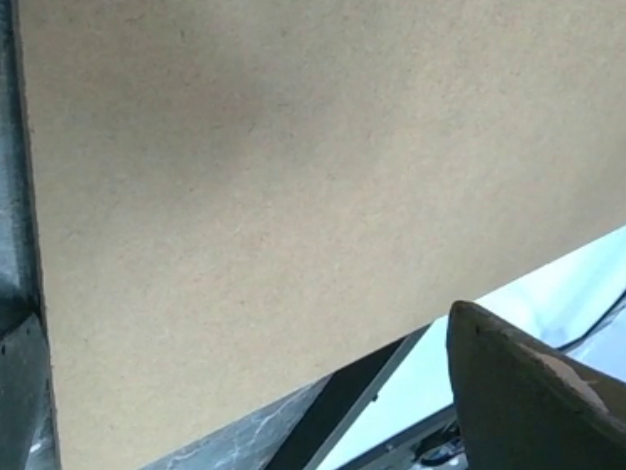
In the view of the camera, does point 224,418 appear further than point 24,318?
Yes

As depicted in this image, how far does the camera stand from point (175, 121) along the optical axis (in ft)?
0.406

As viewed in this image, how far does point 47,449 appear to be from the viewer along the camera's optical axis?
18.7cm

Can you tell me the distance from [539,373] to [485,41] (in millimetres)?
91

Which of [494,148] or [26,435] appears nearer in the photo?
[26,435]

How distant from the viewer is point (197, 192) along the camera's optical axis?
5.56 inches

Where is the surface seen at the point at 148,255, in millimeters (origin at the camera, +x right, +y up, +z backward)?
(-34, -4, -146)

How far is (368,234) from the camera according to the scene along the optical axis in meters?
0.202

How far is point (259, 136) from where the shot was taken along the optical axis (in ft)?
0.463

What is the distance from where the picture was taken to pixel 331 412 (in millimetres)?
314

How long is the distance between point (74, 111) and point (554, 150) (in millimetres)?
180

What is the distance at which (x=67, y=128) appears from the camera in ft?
0.364

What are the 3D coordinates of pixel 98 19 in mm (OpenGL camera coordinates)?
(-31, 31, -100)

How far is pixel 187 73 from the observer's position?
0.385 feet

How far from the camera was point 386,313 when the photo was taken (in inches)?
10.18

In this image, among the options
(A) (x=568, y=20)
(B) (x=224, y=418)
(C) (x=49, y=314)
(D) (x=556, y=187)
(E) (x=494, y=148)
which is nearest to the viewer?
(C) (x=49, y=314)

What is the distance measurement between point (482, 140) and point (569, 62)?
0.032 m

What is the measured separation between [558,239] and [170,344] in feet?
0.694

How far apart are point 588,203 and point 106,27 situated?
26.5 centimetres

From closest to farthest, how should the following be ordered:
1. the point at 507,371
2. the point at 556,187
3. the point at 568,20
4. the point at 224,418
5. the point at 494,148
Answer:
1. the point at 507,371
2. the point at 568,20
3. the point at 494,148
4. the point at 224,418
5. the point at 556,187

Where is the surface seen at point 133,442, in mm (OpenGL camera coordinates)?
(-52, -60, -206)

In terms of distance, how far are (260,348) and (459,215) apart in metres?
0.076
